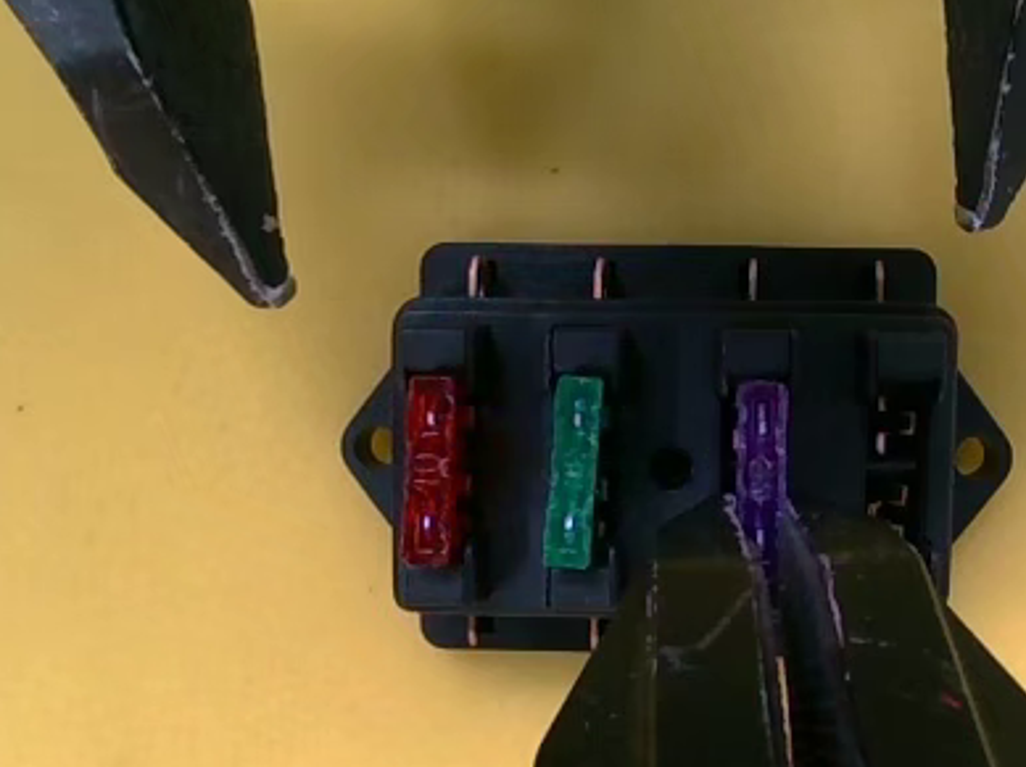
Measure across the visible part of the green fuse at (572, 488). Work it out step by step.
Physical size: about 2.2 cm
Opposite edges: (566, 569), (581, 377)
Size in the image = sqrt((581 - 566)^2 + (569 - 377)^2) = 193 px
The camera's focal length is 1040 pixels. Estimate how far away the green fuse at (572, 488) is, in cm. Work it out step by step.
Depth = focal length * physical size / size in the image = 1040 * 2.2 / 193 = 11.9 cm
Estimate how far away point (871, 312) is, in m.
0.121
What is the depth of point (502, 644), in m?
0.135
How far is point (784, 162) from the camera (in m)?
0.139
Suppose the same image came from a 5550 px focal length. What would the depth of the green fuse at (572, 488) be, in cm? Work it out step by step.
Depth = focal length * physical size / size in the image = 5550 * 2.2 / 193 = 63.3 cm
